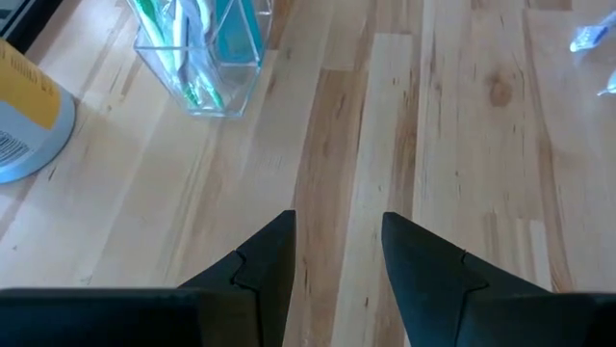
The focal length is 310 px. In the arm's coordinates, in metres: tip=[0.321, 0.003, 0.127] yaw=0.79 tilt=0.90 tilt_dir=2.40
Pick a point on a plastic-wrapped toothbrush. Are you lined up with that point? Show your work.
Plastic-wrapped toothbrush: pixel (591, 34)
Going straight down, the gripper lands at: (336, 295)
Offset right in the picture ≈ 0.217 m
Offset up in the picture ≈ 0.188 m
Picture right, in the arm's axes = (cos(yaw), sin(yaw)) = (cos(0.79), sin(0.79)) = (0.704, 0.710)
Picture up, in the arm's axes = (-sin(yaw), cos(yaw)) = (-0.710, 0.704)
Move = offset right × picture right + offset up × picture up = 0.217 × (0.704, 0.710) + 0.188 × (-0.710, 0.704) = (0.019, 0.286) m
Goal = tip + move = (0.321, 0.003) + (0.019, 0.286) = (0.340, 0.289) m
Length of the move = √(0.019² + 0.286²) = 0.287 m
Lined up (within 0.02 m)? 0.287 ≥ 0.02, so no
